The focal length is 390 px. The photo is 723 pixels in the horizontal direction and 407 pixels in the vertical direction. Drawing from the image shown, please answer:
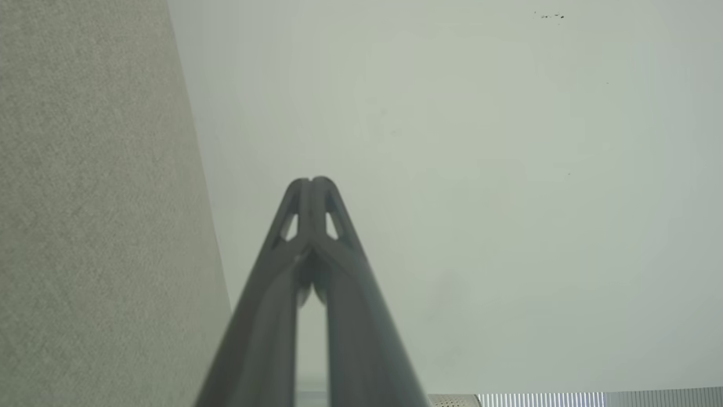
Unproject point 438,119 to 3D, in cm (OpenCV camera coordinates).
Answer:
(13.0, -14.3, 65.4)

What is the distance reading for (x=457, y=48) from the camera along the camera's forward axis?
0.582 m

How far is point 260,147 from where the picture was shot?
67.5 cm

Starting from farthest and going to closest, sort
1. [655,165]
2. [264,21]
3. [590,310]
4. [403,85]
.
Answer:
[590,310] → [655,165] → [403,85] → [264,21]

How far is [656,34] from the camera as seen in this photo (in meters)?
0.567

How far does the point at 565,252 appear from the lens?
0.799 meters

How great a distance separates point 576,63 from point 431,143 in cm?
25.2

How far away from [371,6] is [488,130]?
0.290 m

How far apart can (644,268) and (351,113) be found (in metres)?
0.680

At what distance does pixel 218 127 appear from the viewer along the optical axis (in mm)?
643

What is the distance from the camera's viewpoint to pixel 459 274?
0.809m

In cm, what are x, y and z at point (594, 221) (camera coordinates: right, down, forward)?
(44.8, 3.4, 78.1)

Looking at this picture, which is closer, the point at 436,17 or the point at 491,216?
the point at 436,17

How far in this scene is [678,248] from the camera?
801mm

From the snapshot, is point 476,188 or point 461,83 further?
point 476,188

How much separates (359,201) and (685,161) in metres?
0.577

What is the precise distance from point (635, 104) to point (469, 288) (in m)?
0.443

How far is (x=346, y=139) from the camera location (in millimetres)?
672

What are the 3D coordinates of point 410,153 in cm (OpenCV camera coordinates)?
(8.7, -9.0, 69.3)

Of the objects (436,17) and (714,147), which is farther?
(714,147)

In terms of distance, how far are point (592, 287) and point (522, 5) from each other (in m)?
0.598

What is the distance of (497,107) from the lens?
0.643 m

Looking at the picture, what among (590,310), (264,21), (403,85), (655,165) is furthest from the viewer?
(590,310)
